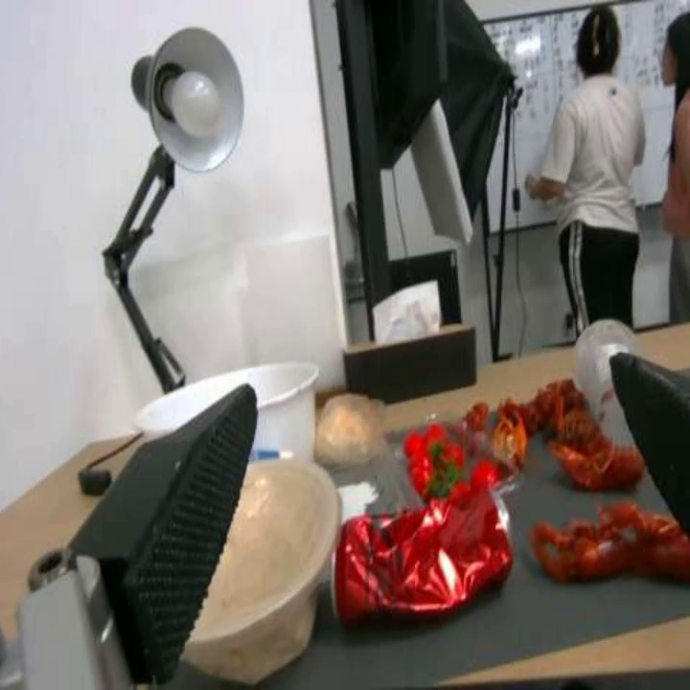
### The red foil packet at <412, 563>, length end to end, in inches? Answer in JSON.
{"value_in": 4.9}

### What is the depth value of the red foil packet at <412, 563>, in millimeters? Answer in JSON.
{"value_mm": 337}

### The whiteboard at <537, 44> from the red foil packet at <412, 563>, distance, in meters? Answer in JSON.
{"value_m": 2.668}

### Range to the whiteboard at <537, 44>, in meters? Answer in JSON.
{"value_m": 2.502}

